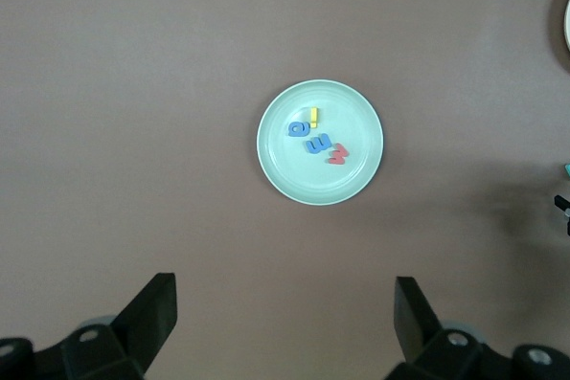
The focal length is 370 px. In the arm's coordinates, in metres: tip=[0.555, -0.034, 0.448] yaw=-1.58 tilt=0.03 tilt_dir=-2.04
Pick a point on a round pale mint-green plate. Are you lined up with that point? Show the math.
Round pale mint-green plate: at (301, 174)
Where the gripper would land: (296, 164)
Offset right in the image ~ 0.008 m
Offset up in the image ~ -0.017 m
Image right, in the arm's axes = (cos(yaw), sin(yaw)) = (cos(-1.58), sin(-1.58)) = (-0.009, -1.000)
Image up, in the arm's axes = (-sin(yaw), cos(yaw)) = (1.000, -0.009)
Move = offset right * image right + offset up * image up = 0.008 * (-0.009, -1.000) + (-0.017) * (1.000, -0.009) = (-0.017, -0.008) m
New position = tip + move = (0.555, -0.034) + (-0.017, -0.008) = (0.538, -0.042) m
Distance to move = sqrt((-0.017)**2 + (-0.008)**2) = 0.019 m
Lined up (within 0.02 m)? 0.019 < 0.02, so yes
